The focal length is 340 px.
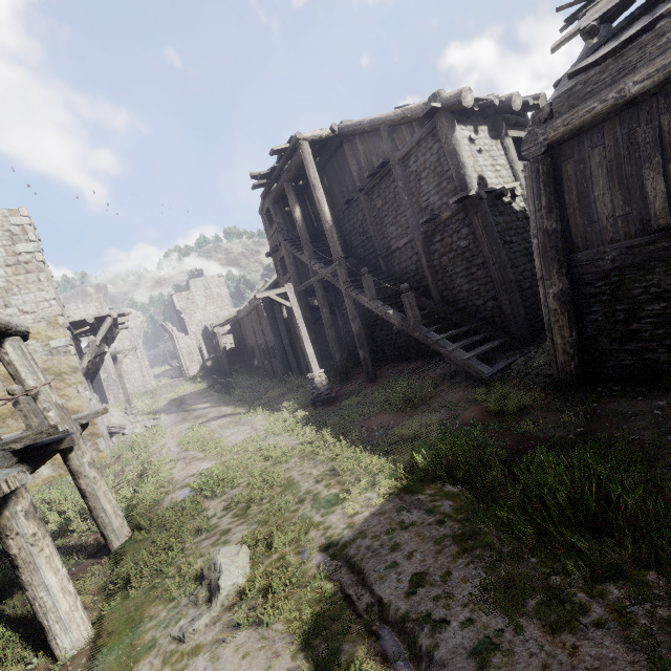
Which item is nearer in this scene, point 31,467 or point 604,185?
point 31,467

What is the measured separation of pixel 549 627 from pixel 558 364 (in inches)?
218

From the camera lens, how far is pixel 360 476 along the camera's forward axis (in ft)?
19.5

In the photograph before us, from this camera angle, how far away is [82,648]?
13.5ft

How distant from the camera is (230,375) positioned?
1180 inches

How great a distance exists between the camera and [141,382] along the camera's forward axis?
36469 mm

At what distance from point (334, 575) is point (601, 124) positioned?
26.1ft

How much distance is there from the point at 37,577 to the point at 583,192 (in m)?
10.2

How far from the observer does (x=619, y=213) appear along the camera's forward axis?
5734 millimetres

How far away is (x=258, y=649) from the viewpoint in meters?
3.15

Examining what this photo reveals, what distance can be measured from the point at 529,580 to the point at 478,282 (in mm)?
9482

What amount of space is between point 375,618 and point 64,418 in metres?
6.58

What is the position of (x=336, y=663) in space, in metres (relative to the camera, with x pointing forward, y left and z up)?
(2.80, 0.00, -2.74)

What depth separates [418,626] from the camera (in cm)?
289

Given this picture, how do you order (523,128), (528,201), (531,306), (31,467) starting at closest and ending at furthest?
(31,467) < (528,201) < (531,306) < (523,128)

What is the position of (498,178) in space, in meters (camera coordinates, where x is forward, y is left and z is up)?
(11.09, -5.39, 5.18)

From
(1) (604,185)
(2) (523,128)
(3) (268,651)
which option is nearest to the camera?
(3) (268,651)

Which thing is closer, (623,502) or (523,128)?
(623,502)

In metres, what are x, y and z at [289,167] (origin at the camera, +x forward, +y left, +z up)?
(15.06, 2.05, 7.55)

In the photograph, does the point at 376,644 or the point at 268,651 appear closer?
the point at 376,644

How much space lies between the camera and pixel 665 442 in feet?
14.3

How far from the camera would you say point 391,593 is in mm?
3311

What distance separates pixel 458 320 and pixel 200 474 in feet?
29.6
